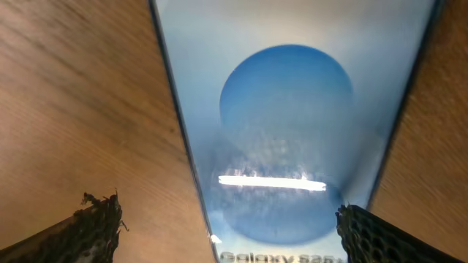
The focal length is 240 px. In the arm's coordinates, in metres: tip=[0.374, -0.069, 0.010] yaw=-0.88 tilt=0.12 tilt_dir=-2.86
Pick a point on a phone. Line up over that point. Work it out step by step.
Phone: pixel (289, 69)
Where the gripper would land: (234, 183)
Error right in the picture ≈ 0.018 m
Error up in the picture ≈ 0.054 m
Picture right, in the arm's axes = (cos(yaw), sin(yaw)) = (cos(-0.88), sin(-0.88)) = (0.637, -0.771)
Picture up, in the arm's axes = (-sin(yaw), cos(yaw)) = (0.771, 0.637)
Move = error right · picture right + error up · picture up = 0.018 · (0.637, -0.771) + 0.054 · (0.771, 0.637) = (0.053, 0.021) m
Target = tip + move = (0.374, -0.069) + (0.053, 0.021) = (0.427, -0.048) m
Distance to move = √(0.053² + 0.021²) = 0.057 m
Lined up already (within 0.02 m)? 0.057 ≥ 0.02, so no
